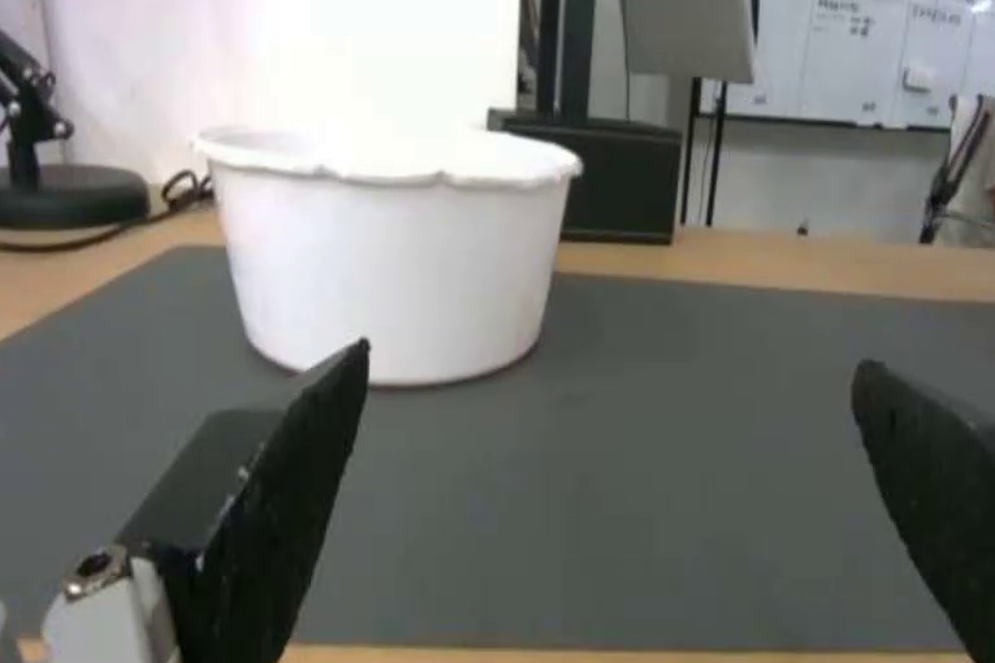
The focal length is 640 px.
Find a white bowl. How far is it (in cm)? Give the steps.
Pixel: (415, 246)
Edge pixels: (229, 254), (552, 259)
Apparent size = √((552 − 229)² + (259 − 254)²) = 323 px
Real size ≈ 18.5 cm
Distance from the camera = focal length × real size ÷ apparent size = 640 × 18.5 ÷ 323 = 36.7 cm
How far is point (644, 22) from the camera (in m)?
1.914
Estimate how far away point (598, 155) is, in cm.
67.3
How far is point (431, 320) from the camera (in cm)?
35.4
